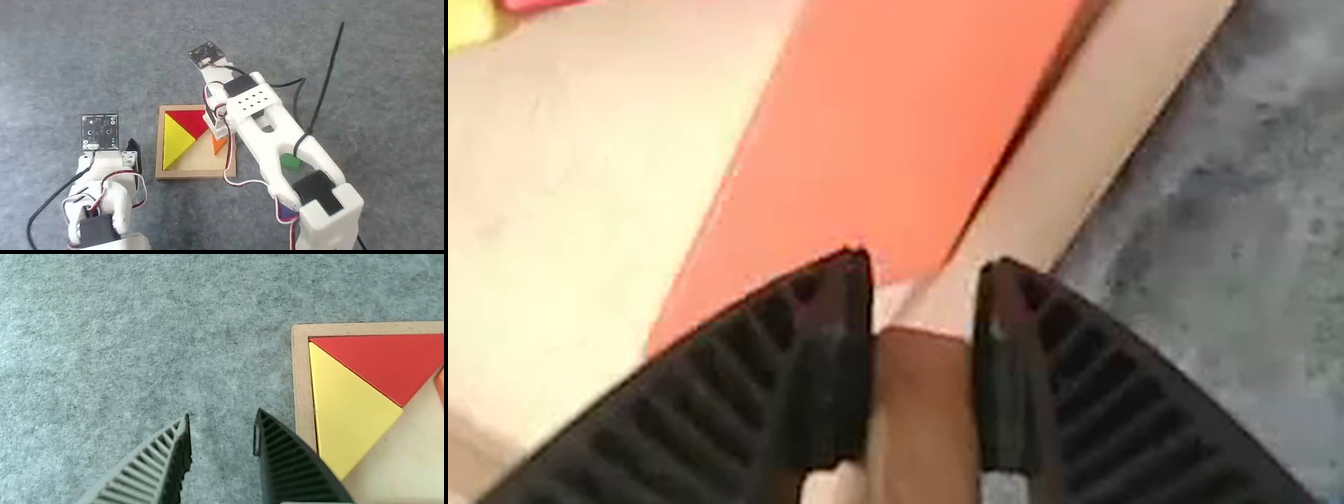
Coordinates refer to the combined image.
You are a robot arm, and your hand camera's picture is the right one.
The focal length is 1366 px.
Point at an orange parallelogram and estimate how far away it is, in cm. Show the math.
Position in the image: (919, 83)
Opposite edges: (782, 56), (1005, 159)
Size in pixels = sqrt((1005 - 782)**2 + (159 - 56)**2) = 246 px
Physical size ~ 2.6 cm
Depth = focal length * physical size / size in pixels = 1366 * 2.6 / 246 = 14.4 cm
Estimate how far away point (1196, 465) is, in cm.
10.2
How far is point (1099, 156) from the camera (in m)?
0.145
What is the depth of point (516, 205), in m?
0.153
